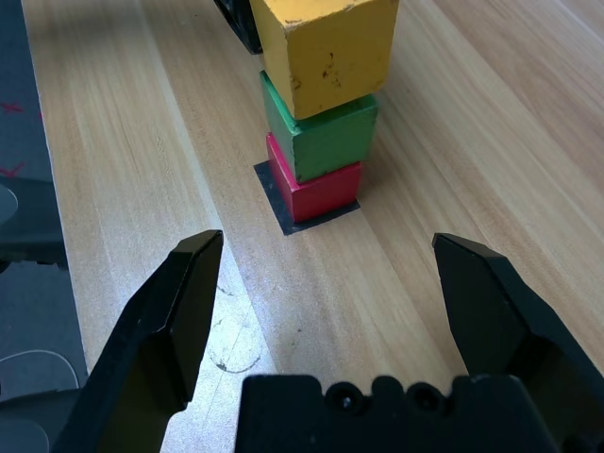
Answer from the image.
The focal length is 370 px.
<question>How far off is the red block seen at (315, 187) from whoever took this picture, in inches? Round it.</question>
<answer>Roughly 8 in.</answer>
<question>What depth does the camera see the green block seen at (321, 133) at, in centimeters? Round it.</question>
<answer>Roughly 16 cm.</answer>
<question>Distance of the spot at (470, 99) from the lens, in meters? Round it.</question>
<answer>Roughly 0.25 m.</answer>
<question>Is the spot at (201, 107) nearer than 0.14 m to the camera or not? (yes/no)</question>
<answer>No.</answer>
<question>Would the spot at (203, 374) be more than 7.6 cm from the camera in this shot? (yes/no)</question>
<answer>Yes.</answer>
